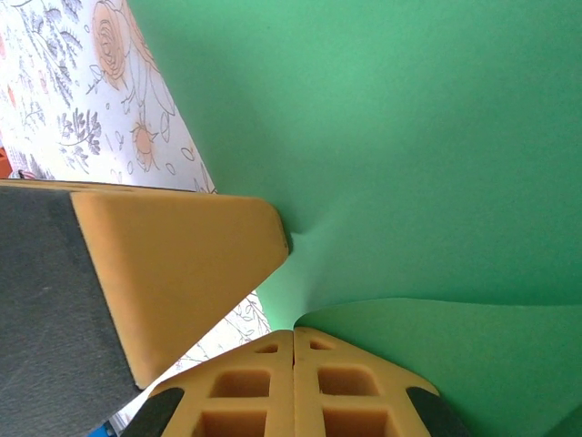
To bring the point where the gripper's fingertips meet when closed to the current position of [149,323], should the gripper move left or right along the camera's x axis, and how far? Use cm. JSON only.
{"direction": "left", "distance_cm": 2.4}

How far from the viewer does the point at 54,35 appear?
0.574 ft

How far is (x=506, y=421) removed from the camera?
0.192 feet

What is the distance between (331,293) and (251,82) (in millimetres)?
53

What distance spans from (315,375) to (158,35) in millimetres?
102

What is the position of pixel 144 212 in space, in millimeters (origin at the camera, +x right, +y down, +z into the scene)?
(-25, -1, 61)

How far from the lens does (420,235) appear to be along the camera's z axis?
0.06 m

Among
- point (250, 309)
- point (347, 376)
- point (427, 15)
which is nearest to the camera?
point (427, 15)

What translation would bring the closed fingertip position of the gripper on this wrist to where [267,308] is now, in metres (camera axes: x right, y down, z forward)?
(-0.008, -0.007, 0.016)

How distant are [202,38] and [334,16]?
0.04 meters

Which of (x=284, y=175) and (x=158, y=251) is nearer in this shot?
(x=158, y=251)

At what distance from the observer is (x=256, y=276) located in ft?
0.25

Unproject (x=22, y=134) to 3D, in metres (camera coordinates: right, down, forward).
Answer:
(-0.249, -0.077, 0.327)

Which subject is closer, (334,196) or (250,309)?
(334,196)

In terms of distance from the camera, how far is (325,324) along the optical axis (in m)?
0.09

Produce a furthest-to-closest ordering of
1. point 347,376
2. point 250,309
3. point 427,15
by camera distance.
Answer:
point 250,309, point 347,376, point 427,15

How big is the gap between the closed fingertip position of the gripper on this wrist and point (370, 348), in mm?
24

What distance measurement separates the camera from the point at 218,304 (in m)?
0.07

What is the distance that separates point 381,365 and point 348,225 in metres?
0.03

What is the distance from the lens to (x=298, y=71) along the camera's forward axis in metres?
0.07

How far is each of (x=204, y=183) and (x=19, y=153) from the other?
37.7cm

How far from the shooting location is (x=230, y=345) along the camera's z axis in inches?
5.45

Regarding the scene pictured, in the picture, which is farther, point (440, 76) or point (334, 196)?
point (334, 196)

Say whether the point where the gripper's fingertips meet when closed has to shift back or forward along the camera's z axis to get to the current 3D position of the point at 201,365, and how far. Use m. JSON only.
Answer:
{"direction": "back", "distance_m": 0.021}

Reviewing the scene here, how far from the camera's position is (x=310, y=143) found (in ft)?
0.25

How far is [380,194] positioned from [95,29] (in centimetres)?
13.5

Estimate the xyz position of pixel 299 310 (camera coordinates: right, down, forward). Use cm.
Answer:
(0.2, 2.5, 9.8)
